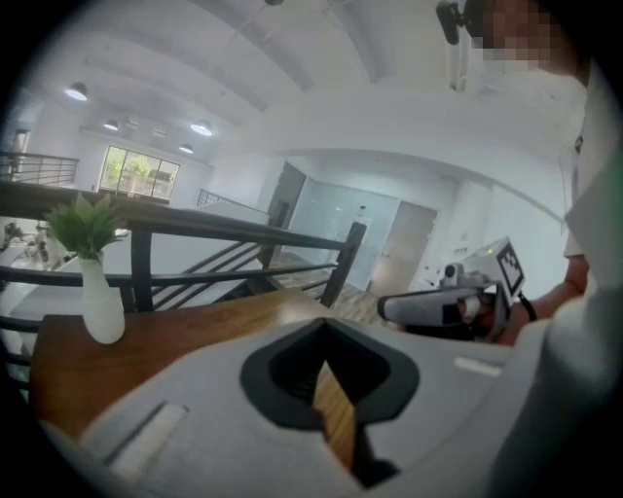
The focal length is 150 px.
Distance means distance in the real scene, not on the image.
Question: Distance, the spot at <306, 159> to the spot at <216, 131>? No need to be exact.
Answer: 12 ft

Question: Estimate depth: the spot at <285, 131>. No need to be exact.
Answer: 8 ft

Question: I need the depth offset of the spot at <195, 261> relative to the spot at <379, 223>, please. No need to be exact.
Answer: -7 ft

